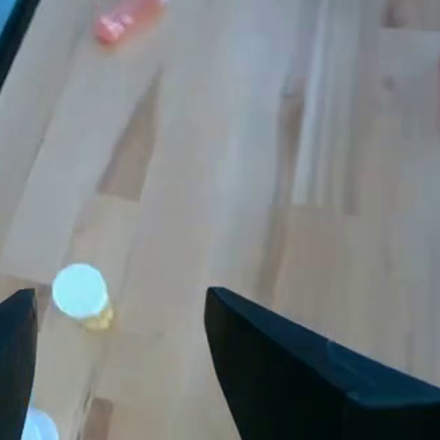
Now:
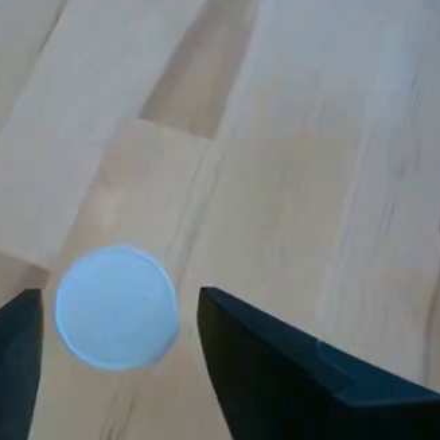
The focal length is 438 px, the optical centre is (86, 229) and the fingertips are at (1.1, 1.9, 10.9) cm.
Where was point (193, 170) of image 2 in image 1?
[128, 219]
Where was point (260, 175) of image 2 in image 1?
[165, 219]
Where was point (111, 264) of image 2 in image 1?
[80, 270]
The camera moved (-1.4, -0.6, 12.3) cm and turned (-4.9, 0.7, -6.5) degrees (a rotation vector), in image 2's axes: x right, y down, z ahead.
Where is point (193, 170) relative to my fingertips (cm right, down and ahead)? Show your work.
Same point in image 1: (128, 219)
Lens distortion: small
Without the rotation = (128, 219) rotated by (4.9, -0.7, 6.5) degrees = (126, 186)
Disparity in x = 126 - 193 = -67 px
Pixels from centre = 126 - 86 = 40 px
Depth = (focal length * move right - pixels from centre * move ahead) / disparity = (438 * (-1.4) - 40 * 12.3) / (-67) = (-613.2 - 492) / (-67) = -1105.2 / (-67) = 16.5 cm
Right of the camera = (x - centre x) * depth / focal length = (193 - 86) * 16.5 / 438 = 4.0 cm
Down from the camera = (y - centre y) * depth / focal length = (170 - 229) * 16.5 / 438 = -2.2 cm
Offset = (right, down, depth) - fingertips = (4.0, -2.2, 16.5) - (1.1, 1.9, 10.9) = (2.9, -4.1, 5.6) cm
Is that point where the fingertips would close? no
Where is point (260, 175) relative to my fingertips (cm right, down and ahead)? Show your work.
Same point in image 1: (165, 219)
Lens distortion: small
Without the rotation = (165, 219) rotated by (4.9, -0.7, 6.5) degrees = (163, 190)
Disparity in x = 163 - 260 = -97 px
Pixels from centre = 163 - 86 = 77 px
Depth = (focal length * move right - pixels from centre * move ahead) / disparity = (438 * (-1.4) - 77 * 12.3) / (-97) = (-613.2 - 947.1) / (-97) = -1560.3 / (-97) = 16.1 cm
Right of the camera = (x - centre x) * depth / focal length = (260 - 86) * 16.1 / 438 = 6.4 cm
Down from the camera = (y - centre y) * depth / focal length = (175 - 229) * 16.1 / 438 = -2.0 cm
Offset = (right, down, depth) - fingertips = (6.4, -2.0, 16.1) - (1.1, 1.9, 10.9) = (5.3, -3.9, 5.2) cm
Is that point where the fingertips would close? no
